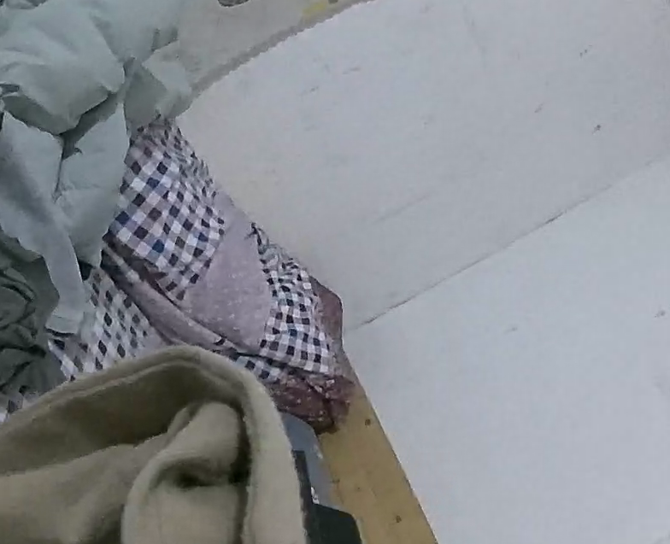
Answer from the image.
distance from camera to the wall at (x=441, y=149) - 1.73m
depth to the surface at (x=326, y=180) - 1.66m
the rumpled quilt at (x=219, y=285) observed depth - 1.17m
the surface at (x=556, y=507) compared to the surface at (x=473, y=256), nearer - The surface at (x=556, y=507)
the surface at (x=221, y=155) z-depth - 1.50m
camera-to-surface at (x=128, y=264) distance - 1.02m
